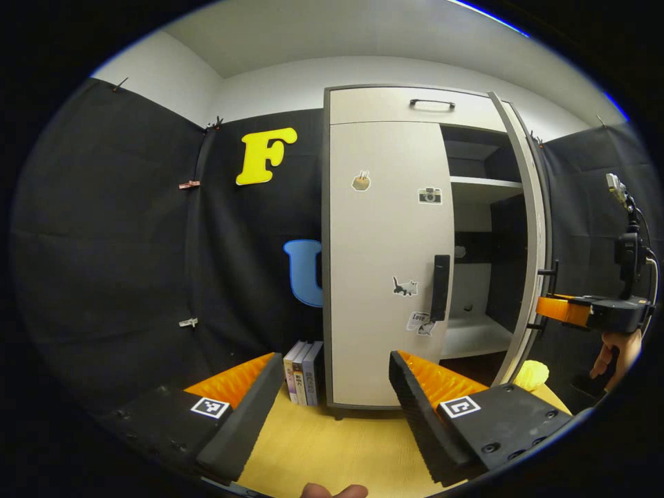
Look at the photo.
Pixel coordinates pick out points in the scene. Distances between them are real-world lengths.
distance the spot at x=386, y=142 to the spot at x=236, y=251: 77.4cm
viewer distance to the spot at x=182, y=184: 80.5cm
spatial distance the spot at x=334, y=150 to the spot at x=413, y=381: 48.7cm
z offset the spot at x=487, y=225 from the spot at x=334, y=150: 20.6cm
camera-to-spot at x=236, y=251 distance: 91.8cm
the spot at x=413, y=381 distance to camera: 9.5cm
